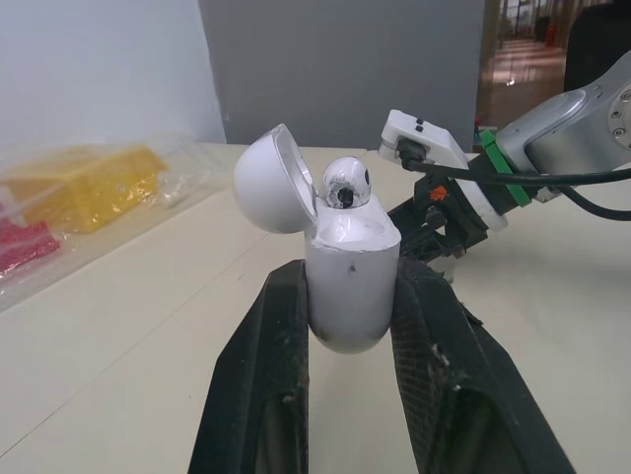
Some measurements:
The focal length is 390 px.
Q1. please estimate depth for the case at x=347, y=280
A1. Approx. 3.1 inches.

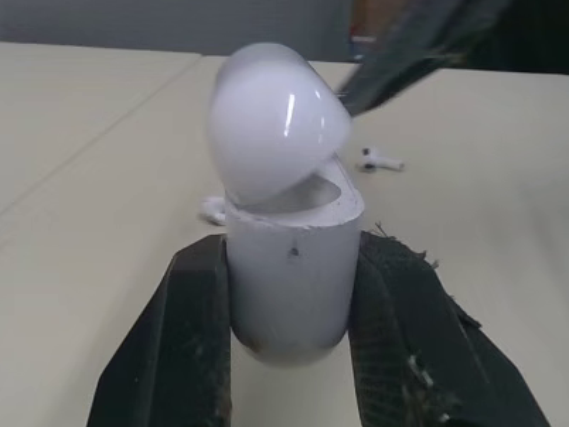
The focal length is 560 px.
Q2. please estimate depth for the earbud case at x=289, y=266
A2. Approx. 3.0 inches.

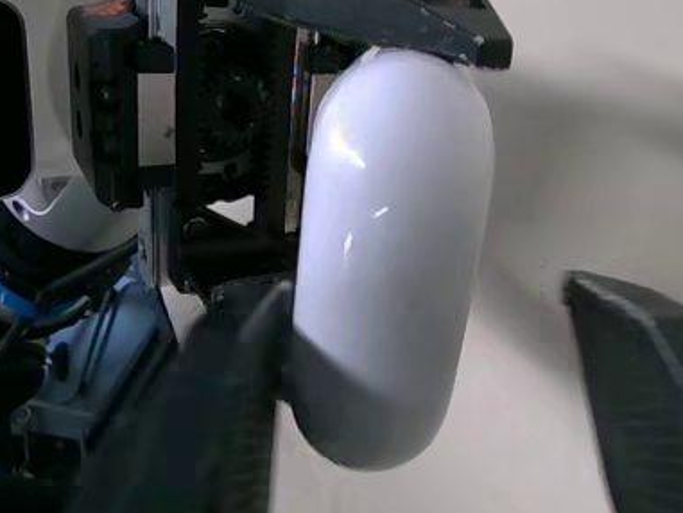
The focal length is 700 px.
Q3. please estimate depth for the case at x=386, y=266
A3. Approx. 3.2 inches.

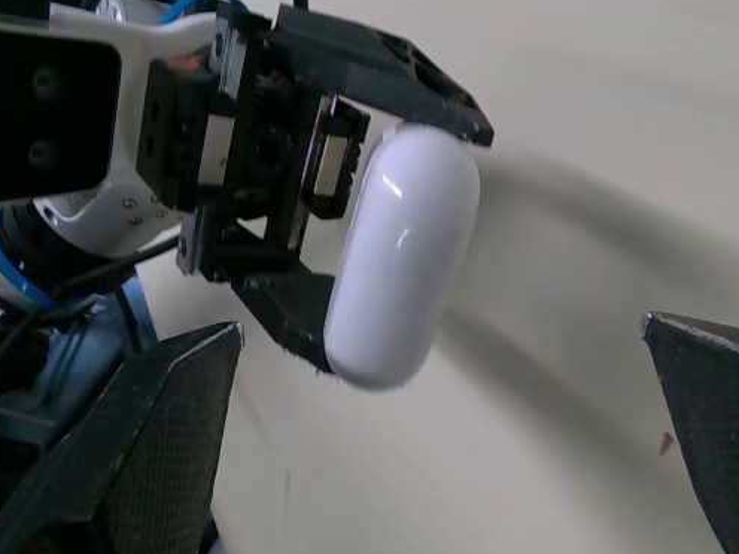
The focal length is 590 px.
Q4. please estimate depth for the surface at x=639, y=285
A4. Approx. 7.6 inches.

